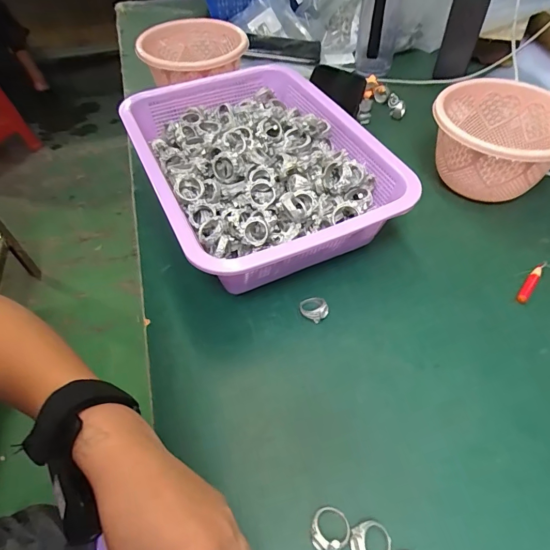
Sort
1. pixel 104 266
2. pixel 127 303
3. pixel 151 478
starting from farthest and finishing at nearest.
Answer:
1. pixel 104 266
2. pixel 127 303
3. pixel 151 478

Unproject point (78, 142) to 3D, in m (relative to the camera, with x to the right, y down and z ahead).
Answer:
(-0.964, -0.650, 1.954)

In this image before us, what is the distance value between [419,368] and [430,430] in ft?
0.17

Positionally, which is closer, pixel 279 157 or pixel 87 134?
pixel 279 157

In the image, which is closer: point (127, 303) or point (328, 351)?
point (328, 351)

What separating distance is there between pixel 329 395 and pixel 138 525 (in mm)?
175

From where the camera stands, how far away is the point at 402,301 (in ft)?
1.26

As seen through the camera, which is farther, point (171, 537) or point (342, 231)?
point (342, 231)

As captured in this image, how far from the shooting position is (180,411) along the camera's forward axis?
0.33 m

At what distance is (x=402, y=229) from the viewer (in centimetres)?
44.3

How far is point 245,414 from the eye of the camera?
1.048 feet

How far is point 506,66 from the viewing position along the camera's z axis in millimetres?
585

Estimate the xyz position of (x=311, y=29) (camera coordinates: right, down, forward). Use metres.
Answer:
(0.071, -0.473, 0.768)

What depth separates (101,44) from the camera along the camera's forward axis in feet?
6.36

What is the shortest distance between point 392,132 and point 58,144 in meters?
1.71

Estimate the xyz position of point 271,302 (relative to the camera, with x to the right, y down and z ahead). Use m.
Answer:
(-0.003, 0.026, 0.381)

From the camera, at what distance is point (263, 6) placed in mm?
753

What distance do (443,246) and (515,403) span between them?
0.17m

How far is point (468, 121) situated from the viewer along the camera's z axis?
51.0 cm

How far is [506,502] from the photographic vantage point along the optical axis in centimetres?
27.5

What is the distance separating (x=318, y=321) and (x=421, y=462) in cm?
13.8

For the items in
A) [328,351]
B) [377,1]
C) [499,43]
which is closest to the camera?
[328,351]

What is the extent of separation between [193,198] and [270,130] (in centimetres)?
12.6
